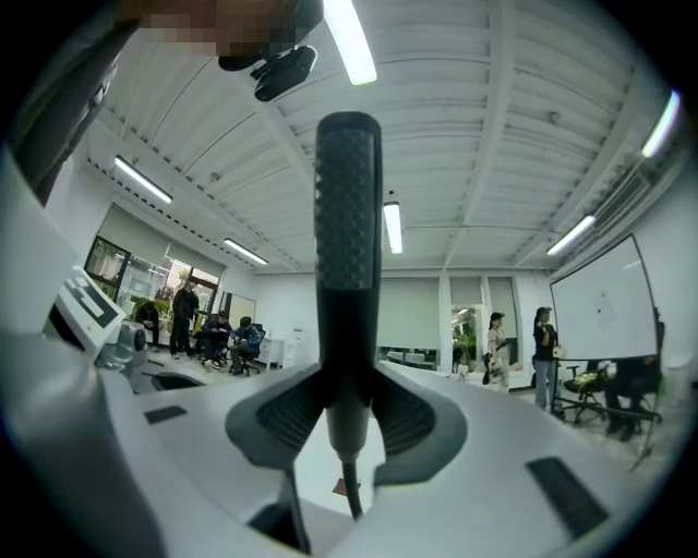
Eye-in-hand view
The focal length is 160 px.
Q: How far does the camera sit from pixel column 344, row 216?
1: 0.12 m
2: 0.07 m
3: 0.23 m
A: 2
Q: How far does the camera sit from pixel column 457, row 274?
1: 9.30 m
2: 5.55 m
3: 1.98 m
4: 3.32 m
A: 4
Q: How far does the camera sit from pixel column 223, row 186?
1: 1.84 m
2: 0.92 m
A: 1
